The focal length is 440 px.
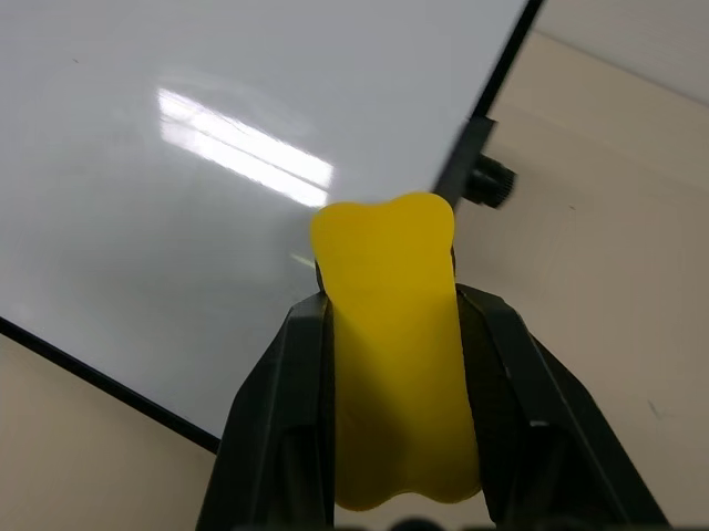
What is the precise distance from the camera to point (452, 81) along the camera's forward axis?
0.113 meters

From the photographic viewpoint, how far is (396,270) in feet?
0.307

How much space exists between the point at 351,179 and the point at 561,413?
73mm

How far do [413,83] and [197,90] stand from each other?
0.183ft

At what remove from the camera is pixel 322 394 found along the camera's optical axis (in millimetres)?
66

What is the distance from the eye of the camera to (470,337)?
8.4 centimetres

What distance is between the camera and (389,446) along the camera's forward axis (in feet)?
0.271

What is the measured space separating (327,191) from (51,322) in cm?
7.5

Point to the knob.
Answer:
[487, 181]

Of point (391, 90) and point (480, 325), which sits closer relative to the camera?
point (480, 325)

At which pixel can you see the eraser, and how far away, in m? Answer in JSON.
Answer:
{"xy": [392, 353], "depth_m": 0.087}

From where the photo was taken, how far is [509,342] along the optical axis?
0.072 m

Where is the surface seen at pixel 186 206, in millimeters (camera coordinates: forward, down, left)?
(111, -15, 41)

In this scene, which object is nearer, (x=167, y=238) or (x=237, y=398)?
(x=237, y=398)

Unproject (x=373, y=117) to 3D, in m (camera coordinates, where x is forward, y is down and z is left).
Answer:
(0.113, -0.038, -0.007)

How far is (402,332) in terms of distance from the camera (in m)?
0.089

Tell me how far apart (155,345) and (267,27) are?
0.281 ft

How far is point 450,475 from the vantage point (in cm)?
8.0
